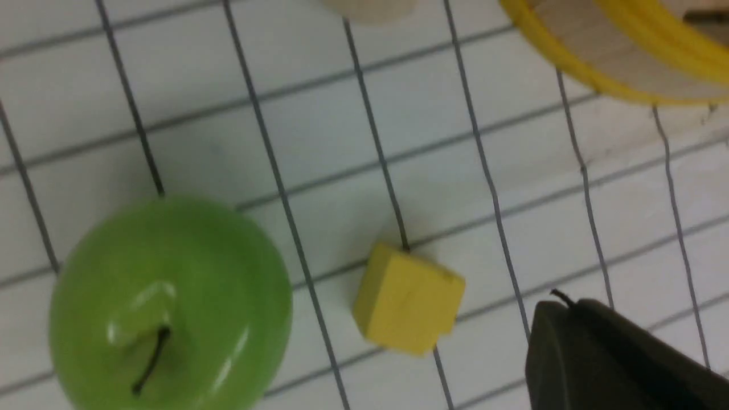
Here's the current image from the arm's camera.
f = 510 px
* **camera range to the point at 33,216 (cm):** 20.9
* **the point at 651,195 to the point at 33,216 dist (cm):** 28.4
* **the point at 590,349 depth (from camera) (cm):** 9.5
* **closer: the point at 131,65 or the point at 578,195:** point at 131,65
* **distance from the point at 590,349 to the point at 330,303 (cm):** 15.4
